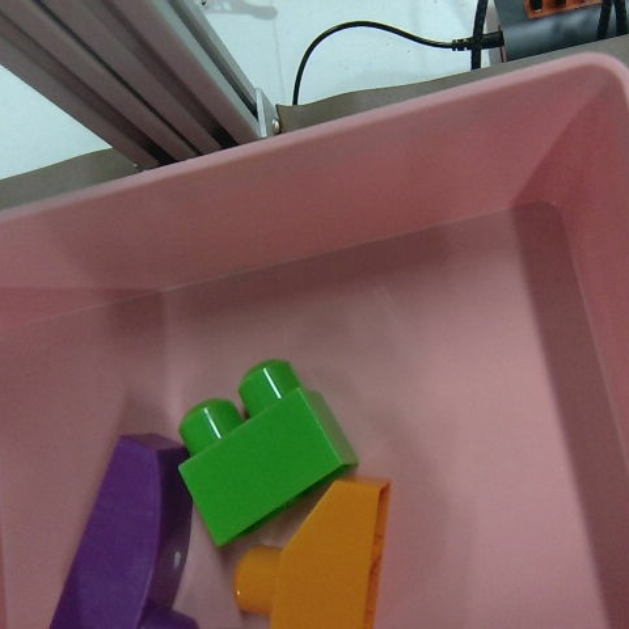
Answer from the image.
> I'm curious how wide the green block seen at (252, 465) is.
0.068m.
